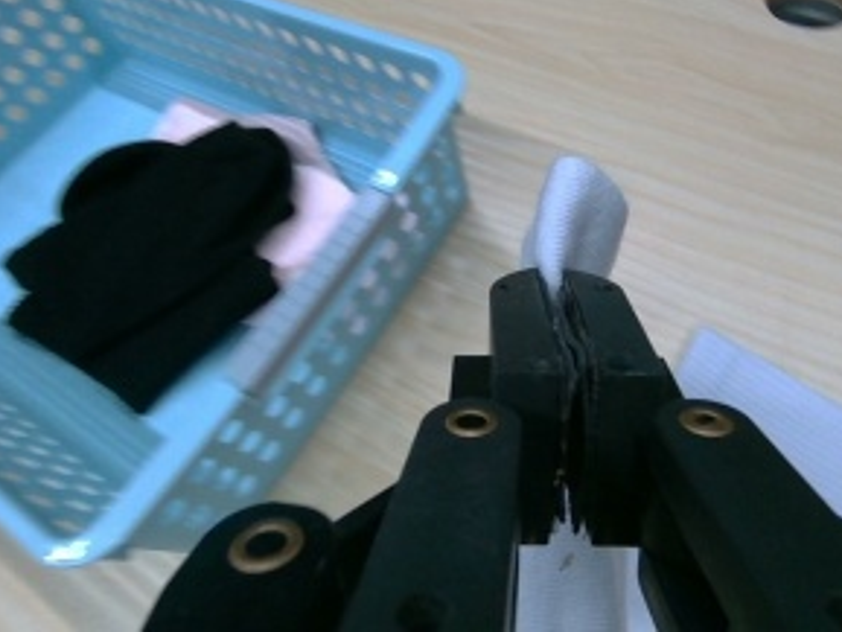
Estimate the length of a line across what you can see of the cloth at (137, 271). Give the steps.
Actual span ≈ 14.1 cm
Opposite edges: (59, 350), (276, 134)
Span in pixels = √((276 − 59)² + (350 − 134)²) = 306 px
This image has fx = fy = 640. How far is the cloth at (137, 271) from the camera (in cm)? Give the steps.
Depth = focal length × actual span / span in pixels = 640 × 14.1 / 306 = 29.5 cm
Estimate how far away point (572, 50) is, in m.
0.352
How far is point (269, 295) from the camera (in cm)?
27.8
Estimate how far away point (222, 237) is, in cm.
29.3
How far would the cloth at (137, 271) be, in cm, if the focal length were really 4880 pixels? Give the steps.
Depth = focal length × actual span / span in pixels = 4880 × 14.1 / 306 = 224.9 cm
